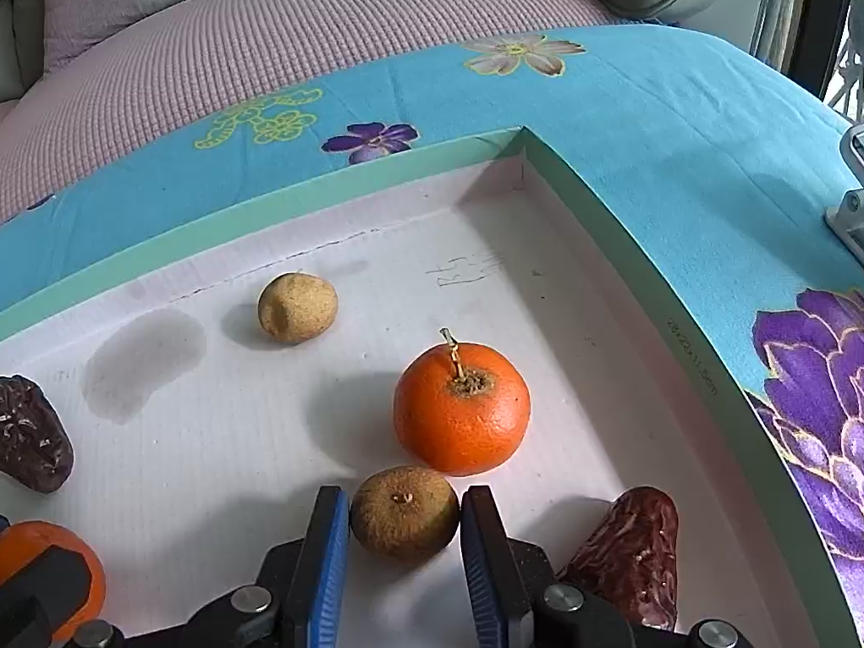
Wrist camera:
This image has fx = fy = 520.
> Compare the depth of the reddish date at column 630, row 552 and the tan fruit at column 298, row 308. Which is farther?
The tan fruit.
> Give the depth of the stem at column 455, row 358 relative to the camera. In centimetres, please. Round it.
13 cm.
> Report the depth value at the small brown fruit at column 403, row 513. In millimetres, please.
118 mm.
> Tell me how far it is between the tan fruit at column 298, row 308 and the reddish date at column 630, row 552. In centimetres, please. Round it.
12 cm.
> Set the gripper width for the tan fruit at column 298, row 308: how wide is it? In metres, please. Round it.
0.03 m.
